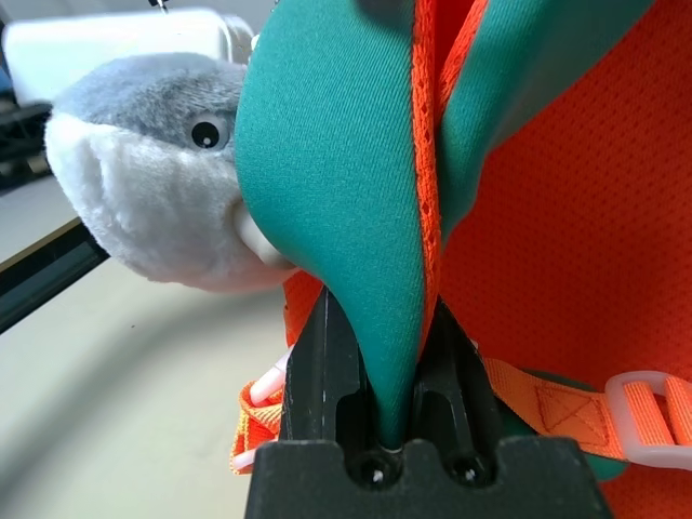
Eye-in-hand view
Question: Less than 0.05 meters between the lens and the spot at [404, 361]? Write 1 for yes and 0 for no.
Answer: 0

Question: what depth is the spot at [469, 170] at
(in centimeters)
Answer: 7.5 centimeters

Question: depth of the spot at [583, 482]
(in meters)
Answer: 0.059 meters

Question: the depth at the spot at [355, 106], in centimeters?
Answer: 7.3 centimeters

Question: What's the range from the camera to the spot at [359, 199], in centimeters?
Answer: 7.4 centimeters

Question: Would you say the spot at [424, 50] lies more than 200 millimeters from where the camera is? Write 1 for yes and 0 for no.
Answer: 0

